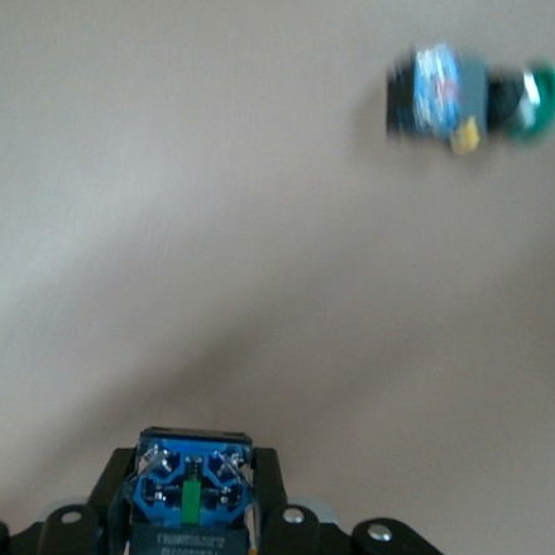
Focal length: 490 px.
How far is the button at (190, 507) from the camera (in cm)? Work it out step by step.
Physical size ≈ 1.3 cm
Edges: (189, 525), (192, 480)
Size in the image = sqrt((192 - 189)^2 + (525 - 480)^2) = 45 px
Distance from the camera = focal length * physical size / size in the image = 490 * 1.3 / 45 = 14.2 cm
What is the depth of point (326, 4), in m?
0.25
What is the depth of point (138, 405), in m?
0.25
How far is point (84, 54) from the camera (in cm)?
22.7
